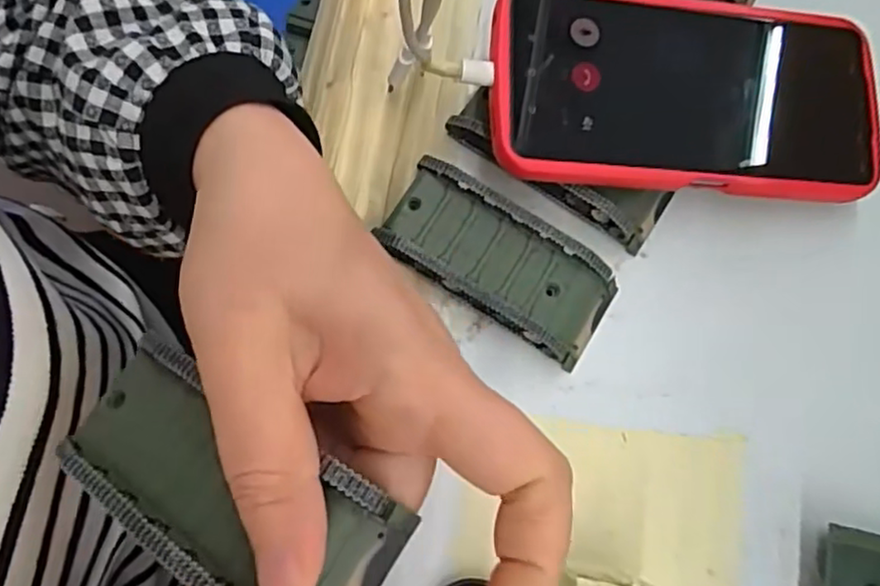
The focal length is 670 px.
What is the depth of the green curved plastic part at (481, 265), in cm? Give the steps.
Endpoints: (403, 194), (598, 324)
True size ≈ 9.6 cm
Size in the image = √((598 - 403)² + (324 - 194)²) = 234 px
Depth = focal length × true size / size in the image = 670 × 9.6 / 234 = 27.5 cm
